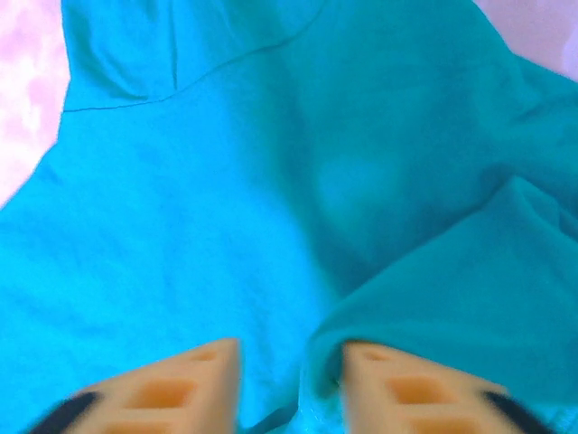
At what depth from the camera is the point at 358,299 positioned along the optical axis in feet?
0.383

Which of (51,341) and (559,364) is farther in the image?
(51,341)

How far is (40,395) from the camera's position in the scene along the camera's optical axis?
21.2cm

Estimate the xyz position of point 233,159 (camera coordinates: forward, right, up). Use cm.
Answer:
(16.3, -2.6, 2.8)

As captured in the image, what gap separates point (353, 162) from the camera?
15.1 cm

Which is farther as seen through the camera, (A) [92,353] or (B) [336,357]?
(A) [92,353]

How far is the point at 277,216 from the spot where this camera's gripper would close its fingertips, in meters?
0.075

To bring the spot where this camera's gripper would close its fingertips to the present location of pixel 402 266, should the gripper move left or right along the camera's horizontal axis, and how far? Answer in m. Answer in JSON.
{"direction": "right", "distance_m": 0.040}

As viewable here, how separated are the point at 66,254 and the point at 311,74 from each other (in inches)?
6.33

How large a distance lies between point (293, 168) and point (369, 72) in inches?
2.00

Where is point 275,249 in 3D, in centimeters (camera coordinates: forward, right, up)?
(16.0, -0.6, -1.3)

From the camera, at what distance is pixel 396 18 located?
141 millimetres

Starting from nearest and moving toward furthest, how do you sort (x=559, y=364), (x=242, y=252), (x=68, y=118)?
(x=559, y=364) < (x=242, y=252) < (x=68, y=118)

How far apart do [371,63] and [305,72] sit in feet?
0.092

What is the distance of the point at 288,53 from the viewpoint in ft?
0.506

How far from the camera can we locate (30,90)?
0.650 feet

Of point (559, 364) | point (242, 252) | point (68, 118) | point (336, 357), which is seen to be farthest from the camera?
point (68, 118)

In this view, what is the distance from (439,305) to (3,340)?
24.6 cm

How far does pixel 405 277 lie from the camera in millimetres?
124

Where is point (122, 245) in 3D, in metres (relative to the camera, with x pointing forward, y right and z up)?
(0.184, -0.087, -0.013)

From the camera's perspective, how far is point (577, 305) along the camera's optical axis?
0.126m

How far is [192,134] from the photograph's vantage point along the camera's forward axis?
0.551 ft

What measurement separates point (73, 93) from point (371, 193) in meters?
0.161

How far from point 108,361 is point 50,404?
58 millimetres

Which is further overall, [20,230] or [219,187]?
[20,230]

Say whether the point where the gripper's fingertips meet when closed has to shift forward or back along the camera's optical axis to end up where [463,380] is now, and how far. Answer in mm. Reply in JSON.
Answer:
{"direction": "back", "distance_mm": 26}

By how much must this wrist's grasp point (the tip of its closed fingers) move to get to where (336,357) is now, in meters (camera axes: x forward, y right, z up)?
(-0.007, 0.011, 0.002)
